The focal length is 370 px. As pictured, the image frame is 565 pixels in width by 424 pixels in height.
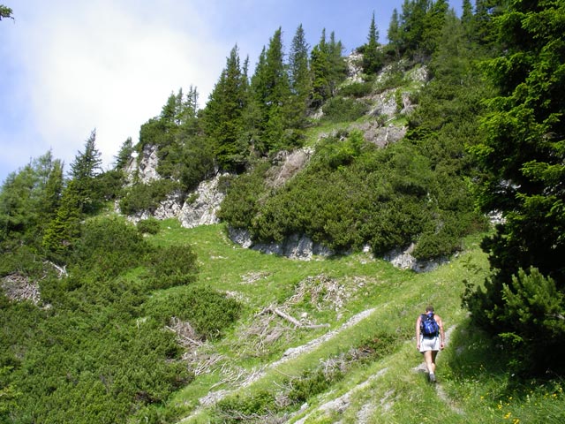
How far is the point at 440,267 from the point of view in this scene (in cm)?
1962

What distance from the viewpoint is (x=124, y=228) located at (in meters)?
35.2

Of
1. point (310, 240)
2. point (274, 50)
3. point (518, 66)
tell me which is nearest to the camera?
point (518, 66)

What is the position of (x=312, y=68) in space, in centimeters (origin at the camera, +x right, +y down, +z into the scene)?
(474, -2233, 5788)

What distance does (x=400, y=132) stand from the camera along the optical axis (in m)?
32.0

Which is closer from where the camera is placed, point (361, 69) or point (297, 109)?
point (297, 109)

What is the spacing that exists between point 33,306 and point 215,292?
41.8 feet

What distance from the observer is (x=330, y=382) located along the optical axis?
11.6m

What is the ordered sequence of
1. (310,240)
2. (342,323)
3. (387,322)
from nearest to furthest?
1. (387,322)
2. (342,323)
3. (310,240)

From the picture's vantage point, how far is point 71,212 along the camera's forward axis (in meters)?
36.9

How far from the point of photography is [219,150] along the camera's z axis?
135 ft

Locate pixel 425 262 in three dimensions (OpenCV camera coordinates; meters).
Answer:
(8.00, 2.85, 20.88)

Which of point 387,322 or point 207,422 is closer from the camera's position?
point 207,422

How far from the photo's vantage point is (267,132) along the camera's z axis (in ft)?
140

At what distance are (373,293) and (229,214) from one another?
17.3 m

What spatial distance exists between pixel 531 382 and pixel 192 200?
3661cm

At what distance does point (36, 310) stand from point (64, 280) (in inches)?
128

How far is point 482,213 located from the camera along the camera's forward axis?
8586 mm

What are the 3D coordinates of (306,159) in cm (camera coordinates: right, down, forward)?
(233, -504, 3566)

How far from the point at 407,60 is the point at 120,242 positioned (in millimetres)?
48974

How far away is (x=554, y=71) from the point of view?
6.88m

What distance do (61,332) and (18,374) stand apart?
3.21 meters

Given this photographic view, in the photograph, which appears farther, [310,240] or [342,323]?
[310,240]
